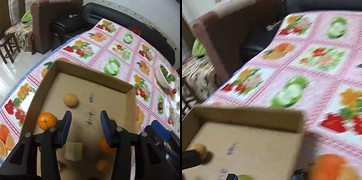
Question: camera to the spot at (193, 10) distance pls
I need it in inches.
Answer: I'd say 105.3 inches.

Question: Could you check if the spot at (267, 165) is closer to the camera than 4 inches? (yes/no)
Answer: No.

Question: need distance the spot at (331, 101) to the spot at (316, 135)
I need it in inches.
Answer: Estimated: 2.6 inches.

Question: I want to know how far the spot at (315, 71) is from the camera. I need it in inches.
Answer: 12.5 inches, roughly.

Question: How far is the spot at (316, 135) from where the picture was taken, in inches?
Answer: 8.1 inches, roughly.

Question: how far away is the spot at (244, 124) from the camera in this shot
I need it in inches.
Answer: 9.9 inches.

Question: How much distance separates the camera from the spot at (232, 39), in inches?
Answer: About 52.6 inches from the camera.

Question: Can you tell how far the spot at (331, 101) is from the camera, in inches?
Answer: Close to 9.7 inches.

